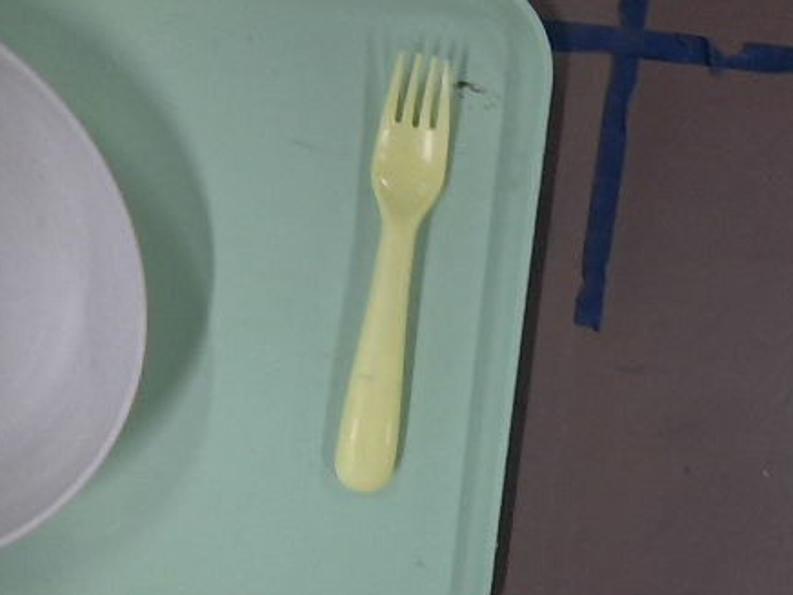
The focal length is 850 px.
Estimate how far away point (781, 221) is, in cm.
31.6
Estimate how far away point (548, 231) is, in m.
0.312
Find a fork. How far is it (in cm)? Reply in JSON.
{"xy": [391, 313], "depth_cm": 30.6}
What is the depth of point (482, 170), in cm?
30.4
